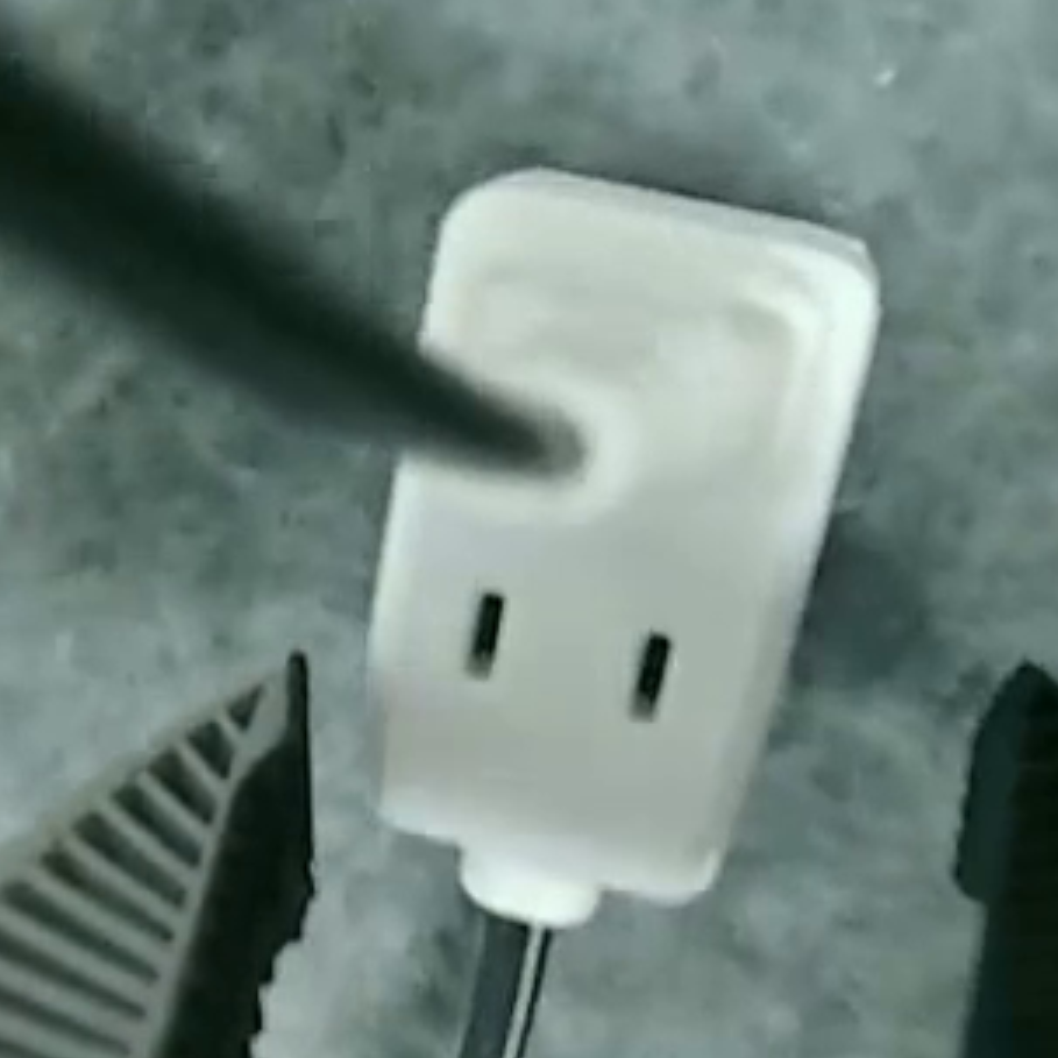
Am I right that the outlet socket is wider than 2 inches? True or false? False.
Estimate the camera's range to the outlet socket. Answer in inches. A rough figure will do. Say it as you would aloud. Four inches.
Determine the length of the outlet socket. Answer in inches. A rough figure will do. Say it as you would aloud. Two inches.
